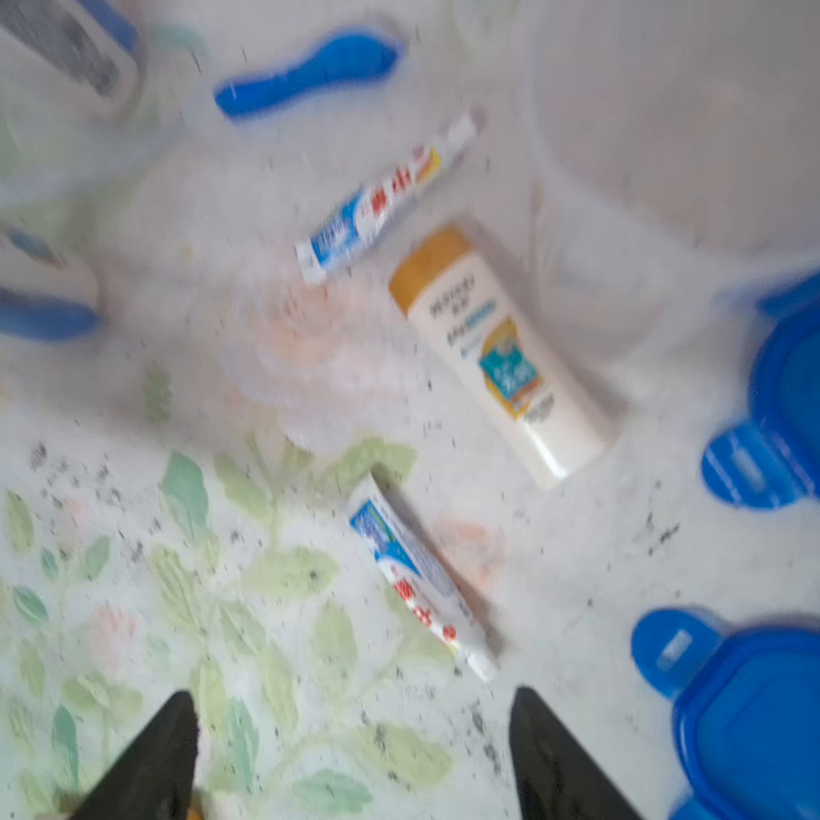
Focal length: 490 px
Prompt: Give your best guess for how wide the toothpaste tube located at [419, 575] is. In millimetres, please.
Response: 25 millimetres

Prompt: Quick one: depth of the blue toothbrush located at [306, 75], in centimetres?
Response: 26.3 centimetres

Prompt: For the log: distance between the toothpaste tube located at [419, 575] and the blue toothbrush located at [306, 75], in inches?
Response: 9.9 inches

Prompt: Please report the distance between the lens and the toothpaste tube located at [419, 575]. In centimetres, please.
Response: 23.5 centimetres

